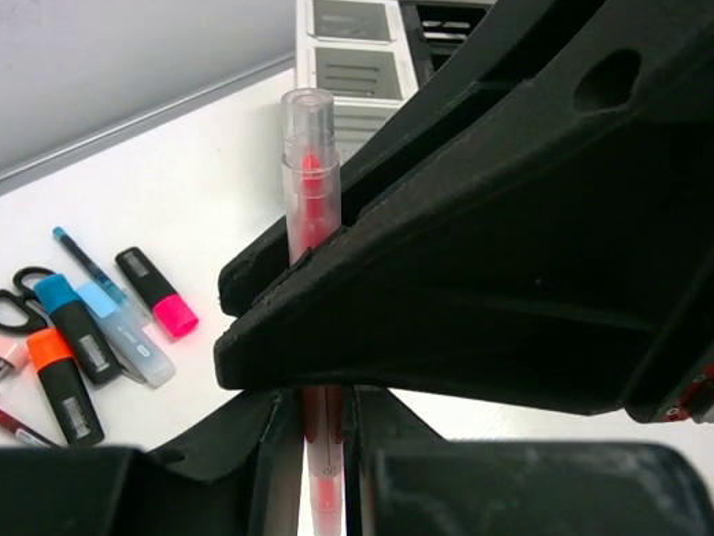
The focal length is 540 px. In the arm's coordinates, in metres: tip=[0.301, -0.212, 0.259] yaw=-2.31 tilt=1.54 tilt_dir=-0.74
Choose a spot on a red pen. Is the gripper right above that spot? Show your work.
Red pen: pixel (311, 166)
Going straight down, the gripper lands at: (323, 356)
Offset right in the picture ≈ -0.006 m
Offset up in the picture ≈ -0.004 m
Picture right, in the arm's axes = (cos(yaw), sin(yaw)) = (cos(-2.31), sin(-2.31)) = (-0.674, -0.739)
Picture up, in the arm's axes = (-sin(yaw), cos(yaw)) = (0.739, -0.674)
Move = offset right × picture right + offset up × picture up = -0.006 × (-0.674, -0.739) + (-0.004) × (0.739, -0.674) = (0.001, 0.007) m
Target = tip + move = (0.301, -0.212) + (0.001, 0.007) = (0.302, -0.205) m
Length of the move = √(0.001² + 0.007²) = 0.007 m
Lined up (within 0.02 m)? 0.007 < 0.02, so yes
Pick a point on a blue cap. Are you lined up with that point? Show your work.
Blue cap: pixel (54, 291)
Going straight down, the gripper lands at: (323, 356)
Offset right in the picture ≈ -0.216 m
Offset up in the picture ≈ 0.190 m
Picture right, in the arm's axes = (cos(yaw), sin(yaw)) = (cos(-2.31), sin(-2.31)) = (-0.674, -0.739)
Picture up, in the arm's axes = (-sin(yaw), cos(yaw)) = (0.739, -0.674)
Move = offset right × picture right + offset up × picture up = -0.216 × (-0.674, -0.739) + 0.190 × (0.739, -0.674) = (0.286, 0.032) m
Target = tip + move = (0.301, -0.212) + (0.286, 0.032) = (0.587, -0.180) m
Length of the move = √(0.286² + 0.032²) = 0.288 m
Lined up (within 0.02 m)? 0.288 ≥ 0.02, so no
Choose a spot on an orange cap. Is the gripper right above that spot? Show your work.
Orange cap: pixel (47, 346)
Going straight down, the gripper lands at: (323, 356)
Offset right in the picture ≈ -0.209 m
Offset up in the picture ≈ 0.145 m
Picture right, in the arm's axes = (cos(yaw), sin(yaw)) = (cos(-2.31), sin(-2.31)) = (-0.674, -0.739)
Picture up, in the arm's axes = (-sin(yaw), cos(yaw)) = (0.739, -0.674)
Move = offset right × picture right + offset up × picture up = -0.209 × (-0.674, -0.739) + 0.145 × (0.739, -0.674) = (0.248, 0.057) m
Target = tip + move = (0.301, -0.212) + (0.248, 0.057) = (0.549, -0.155) m
Length of the move = √(0.248² + 0.057²) = 0.254 m
Lined up (within 0.02 m)? 0.254 ≥ 0.02, so no
